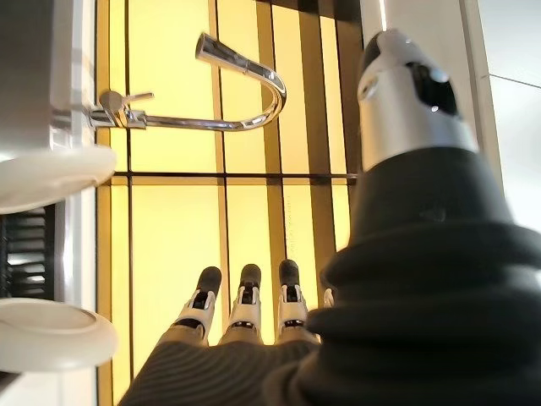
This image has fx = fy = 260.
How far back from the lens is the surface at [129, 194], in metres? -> about 0.60 metres
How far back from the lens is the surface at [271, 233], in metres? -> about 0.71 metres
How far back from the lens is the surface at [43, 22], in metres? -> about 0.44 metres
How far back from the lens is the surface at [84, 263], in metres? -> about 0.47 metres
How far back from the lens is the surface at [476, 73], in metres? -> about 0.49 metres
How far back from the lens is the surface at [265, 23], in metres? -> about 0.78 metres
